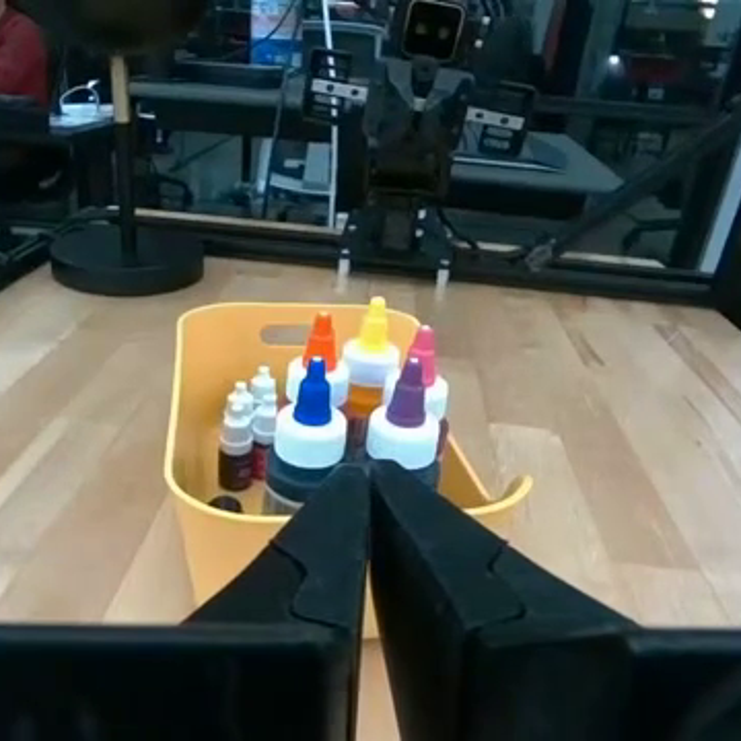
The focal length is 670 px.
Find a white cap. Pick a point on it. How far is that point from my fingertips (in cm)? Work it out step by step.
Where the fingertips would meet: pixel (370, 493), depth ≈ 11.0 cm
White cap: pixel (392, 441), depth ≈ 26.4 cm
Ahead = object depth − fingertip depth = 26.4 − 11.0 = 15.4 cm
Right of the fingertips ≈ 2.3 cm
Down from the fingertips ≈ 0.6 cm
Distance = √(ahead² + right² + down²) = √(15.4² + 2.3² + 0.6²) = 15.6 cm
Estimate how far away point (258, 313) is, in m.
0.403
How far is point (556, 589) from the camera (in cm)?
6.4
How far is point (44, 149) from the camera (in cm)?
224.4
